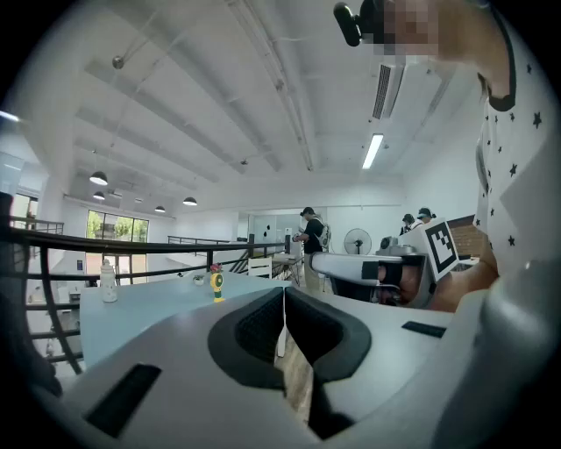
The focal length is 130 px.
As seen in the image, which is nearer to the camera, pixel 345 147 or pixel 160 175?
pixel 345 147

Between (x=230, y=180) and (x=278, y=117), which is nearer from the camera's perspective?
(x=278, y=117)

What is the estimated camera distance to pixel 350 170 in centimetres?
377.8

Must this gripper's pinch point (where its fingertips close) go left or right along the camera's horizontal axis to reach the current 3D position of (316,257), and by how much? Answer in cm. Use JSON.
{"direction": "right", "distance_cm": 3.2}

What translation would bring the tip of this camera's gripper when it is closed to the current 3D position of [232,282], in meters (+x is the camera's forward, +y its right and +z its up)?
(0.838, -0.385, -0.411)

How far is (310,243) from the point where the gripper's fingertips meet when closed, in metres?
2.021

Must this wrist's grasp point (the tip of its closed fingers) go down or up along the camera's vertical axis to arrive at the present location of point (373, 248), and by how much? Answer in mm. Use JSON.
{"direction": "down", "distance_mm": 661}

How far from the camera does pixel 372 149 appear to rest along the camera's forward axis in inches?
81.86

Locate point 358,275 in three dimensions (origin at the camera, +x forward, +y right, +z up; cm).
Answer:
(12.1, 7.9, -5.5)

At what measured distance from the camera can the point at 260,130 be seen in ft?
9.135

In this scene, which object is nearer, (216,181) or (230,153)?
(230,153)

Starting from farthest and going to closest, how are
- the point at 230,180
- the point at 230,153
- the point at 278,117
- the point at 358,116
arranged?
the point at 230,180 > the point at 230,153 > the point at 278,117 > the point at 358,116

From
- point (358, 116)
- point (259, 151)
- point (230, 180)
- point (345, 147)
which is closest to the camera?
point (358, 116)

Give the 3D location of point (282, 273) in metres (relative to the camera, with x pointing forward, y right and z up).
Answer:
(3.635, 0.039, -1.425)

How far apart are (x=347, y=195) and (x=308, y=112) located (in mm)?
2543

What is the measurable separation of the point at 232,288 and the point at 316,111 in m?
3.075

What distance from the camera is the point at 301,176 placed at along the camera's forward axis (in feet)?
14.169

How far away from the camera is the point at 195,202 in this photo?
162.72 inches

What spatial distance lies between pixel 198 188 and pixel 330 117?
5.880m

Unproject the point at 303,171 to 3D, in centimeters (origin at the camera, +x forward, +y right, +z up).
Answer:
(434.4, 76.8, 177.7)

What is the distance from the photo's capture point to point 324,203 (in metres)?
3.929

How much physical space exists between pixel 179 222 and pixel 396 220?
8.893 meters

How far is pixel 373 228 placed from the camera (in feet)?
10.896

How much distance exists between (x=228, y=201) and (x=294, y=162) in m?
2.973

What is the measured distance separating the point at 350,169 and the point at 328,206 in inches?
56.06

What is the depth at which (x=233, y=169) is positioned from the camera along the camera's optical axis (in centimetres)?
440.0

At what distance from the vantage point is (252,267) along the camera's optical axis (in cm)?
164.7
